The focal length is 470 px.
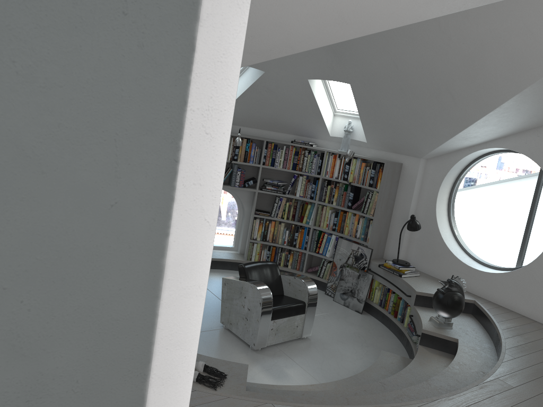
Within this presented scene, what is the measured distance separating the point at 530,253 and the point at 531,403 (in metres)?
39.2

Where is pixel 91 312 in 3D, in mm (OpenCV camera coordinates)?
(-517, 355, 1349)

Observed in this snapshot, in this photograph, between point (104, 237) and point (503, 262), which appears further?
point (503, 262)

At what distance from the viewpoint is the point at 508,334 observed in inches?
179

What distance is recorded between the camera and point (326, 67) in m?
5.61

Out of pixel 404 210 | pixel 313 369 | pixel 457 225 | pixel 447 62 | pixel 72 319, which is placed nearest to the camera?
pixel 72 319

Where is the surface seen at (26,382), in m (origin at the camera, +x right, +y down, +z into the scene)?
(-0.67, 0.53, 1.29)

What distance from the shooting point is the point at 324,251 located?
272 inches

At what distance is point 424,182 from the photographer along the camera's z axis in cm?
630

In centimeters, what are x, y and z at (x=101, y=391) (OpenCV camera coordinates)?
(-51, 61, 142)

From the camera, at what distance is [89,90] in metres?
1.22

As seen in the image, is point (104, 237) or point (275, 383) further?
point (275, 383)

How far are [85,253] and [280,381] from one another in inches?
137

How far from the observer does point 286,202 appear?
720 cm

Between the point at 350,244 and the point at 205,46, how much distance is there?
5.51m

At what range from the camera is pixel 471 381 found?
385cm

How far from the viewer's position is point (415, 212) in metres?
6.39

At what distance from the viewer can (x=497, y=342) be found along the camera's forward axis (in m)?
4.55

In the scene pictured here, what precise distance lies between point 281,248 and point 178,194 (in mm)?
5930

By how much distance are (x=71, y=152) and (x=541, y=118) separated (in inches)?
195

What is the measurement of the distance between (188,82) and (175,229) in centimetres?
44

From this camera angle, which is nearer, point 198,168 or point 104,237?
point 104,237

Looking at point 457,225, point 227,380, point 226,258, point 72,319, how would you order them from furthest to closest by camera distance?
point 457,225, point 226,258, point 227,380, point 72,319
